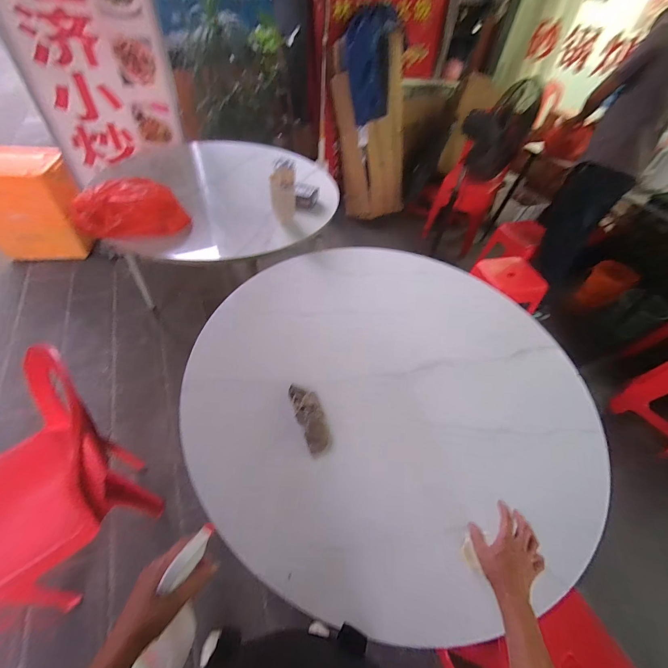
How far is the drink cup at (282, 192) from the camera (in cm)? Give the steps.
Endpoints: (282, 160), (283, 225)
Actual size ≈ 26.6 cm
Apparent size = √((283 - 282)² + (225 - 160)²) = 65 px
Focal length ≈ 310 px
Depth = focal length · actual size / apparent size = 310 · 26.6 / 65 = 126.9 cm
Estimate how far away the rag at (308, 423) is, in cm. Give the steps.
Endpoints: (293, 384), (322, 454)
Actual size ≈ 19.2 cm
Apparent size = √((322 - 293)² + (454 - 384)²) = 76 px
Depth = focal length · actual size / apparent size = 310 · 19.2 / 76 = 78.3 cm
